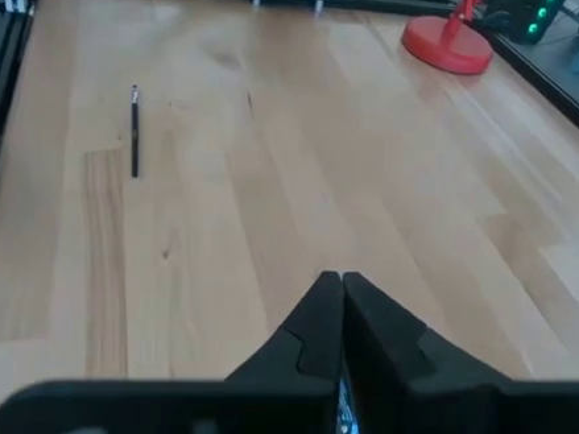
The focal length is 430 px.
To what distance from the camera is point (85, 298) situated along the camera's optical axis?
0.300 meters

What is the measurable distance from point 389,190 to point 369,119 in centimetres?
11.8

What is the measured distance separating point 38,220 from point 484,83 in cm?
59.8

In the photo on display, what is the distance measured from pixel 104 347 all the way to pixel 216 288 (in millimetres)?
84

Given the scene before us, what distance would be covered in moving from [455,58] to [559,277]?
370 millimetres

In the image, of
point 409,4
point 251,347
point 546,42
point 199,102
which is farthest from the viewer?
point 546,42

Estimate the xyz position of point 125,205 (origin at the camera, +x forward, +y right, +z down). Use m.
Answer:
(0.359, -0.135, -0.010)

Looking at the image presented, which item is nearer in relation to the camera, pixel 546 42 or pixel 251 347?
pixel 251 347

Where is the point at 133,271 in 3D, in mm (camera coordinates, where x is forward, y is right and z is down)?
(321, -115, 40)

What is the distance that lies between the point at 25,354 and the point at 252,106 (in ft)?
1.056

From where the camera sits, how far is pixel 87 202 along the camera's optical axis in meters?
0.355

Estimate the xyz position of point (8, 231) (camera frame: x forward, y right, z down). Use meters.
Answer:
(0.325, -0.209, 0.011)

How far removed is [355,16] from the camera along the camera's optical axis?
2.288 ft

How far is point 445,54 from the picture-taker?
2.034 ft

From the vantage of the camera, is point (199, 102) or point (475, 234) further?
point (199, 102)

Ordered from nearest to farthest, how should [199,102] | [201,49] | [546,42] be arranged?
[199,102]
[201,49]
[546,42]

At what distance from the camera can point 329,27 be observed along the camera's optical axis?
2.139 ft

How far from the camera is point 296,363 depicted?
6.0 cm

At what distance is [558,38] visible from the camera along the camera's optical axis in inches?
134.10

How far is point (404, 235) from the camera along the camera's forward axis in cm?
39.1

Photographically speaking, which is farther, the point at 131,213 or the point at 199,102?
the point at 199,102

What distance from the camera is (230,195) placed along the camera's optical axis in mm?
386

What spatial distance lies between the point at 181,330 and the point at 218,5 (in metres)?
0.514
